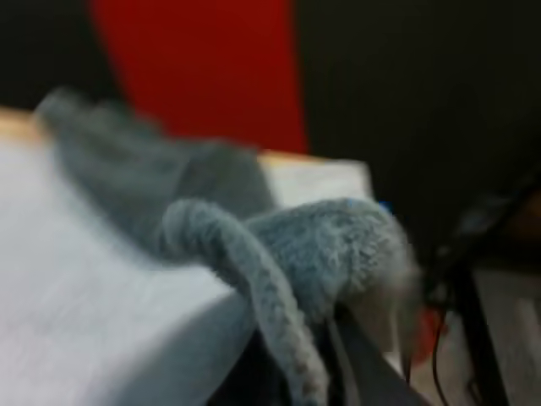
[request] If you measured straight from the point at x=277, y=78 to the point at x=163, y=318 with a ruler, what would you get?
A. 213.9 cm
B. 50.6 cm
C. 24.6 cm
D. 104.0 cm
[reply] B
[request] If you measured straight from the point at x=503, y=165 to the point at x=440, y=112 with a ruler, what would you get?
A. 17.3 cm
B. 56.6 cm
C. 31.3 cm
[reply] A
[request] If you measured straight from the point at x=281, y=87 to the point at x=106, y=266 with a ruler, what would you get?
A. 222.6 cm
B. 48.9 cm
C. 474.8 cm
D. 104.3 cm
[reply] B
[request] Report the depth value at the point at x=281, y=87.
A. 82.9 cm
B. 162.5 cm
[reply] A
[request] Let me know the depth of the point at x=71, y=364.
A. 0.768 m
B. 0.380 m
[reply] B
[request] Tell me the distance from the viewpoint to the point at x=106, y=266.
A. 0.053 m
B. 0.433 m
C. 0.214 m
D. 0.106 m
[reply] B
